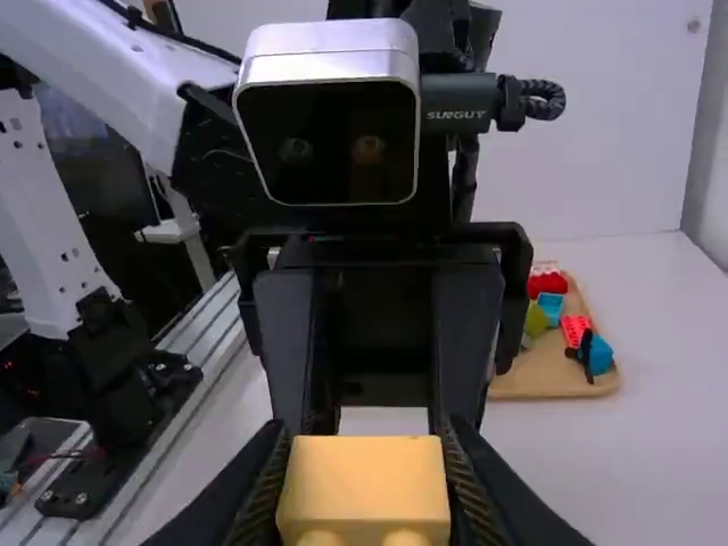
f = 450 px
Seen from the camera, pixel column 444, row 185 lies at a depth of thirteen centimetres.
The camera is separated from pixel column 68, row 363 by thirty-nine centimetres.
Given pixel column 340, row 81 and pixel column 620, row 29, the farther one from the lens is pixel column 620, row 29.
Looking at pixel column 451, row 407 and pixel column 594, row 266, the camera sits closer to pixel column 451, row 407.
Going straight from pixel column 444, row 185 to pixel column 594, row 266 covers sixty-five centimetres.
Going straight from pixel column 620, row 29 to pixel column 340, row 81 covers seventy-one centimetres.
